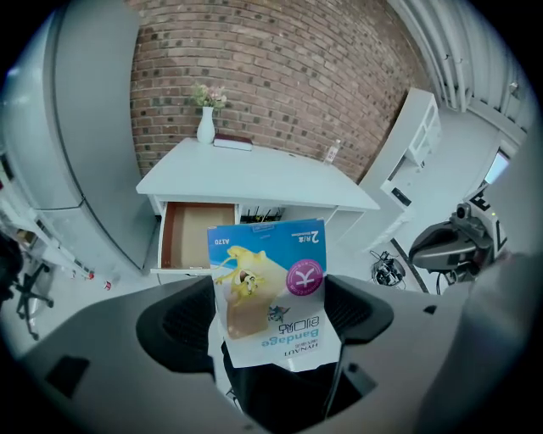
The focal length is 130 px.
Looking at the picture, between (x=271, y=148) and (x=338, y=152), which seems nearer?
(x=271, y=148)

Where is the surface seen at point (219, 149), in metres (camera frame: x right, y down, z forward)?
(-0.293, -0.384, 0.662)

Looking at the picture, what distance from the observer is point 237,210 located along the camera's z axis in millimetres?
539

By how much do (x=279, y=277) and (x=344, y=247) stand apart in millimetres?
1774

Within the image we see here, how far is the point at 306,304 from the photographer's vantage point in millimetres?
75

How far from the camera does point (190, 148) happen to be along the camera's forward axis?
58.8 cm

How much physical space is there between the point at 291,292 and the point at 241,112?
100.5 cm

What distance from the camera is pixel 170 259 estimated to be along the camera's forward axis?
1.532 feet

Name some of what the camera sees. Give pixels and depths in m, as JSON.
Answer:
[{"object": "bandage packet", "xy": [269, 292], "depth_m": 0.071}]

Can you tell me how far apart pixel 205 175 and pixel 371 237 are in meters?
1.72

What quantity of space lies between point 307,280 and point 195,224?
62.2 centimetres

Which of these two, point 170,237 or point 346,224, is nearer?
point 170,237

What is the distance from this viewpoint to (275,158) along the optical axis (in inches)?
31.36

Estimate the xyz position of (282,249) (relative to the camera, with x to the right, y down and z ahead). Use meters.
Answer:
(0.007, 0.019, 0.073)

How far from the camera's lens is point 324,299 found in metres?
0.08

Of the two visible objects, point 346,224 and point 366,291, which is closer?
point 366,291

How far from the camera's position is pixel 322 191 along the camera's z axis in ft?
2.12

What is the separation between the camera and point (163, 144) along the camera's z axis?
26.76 inches
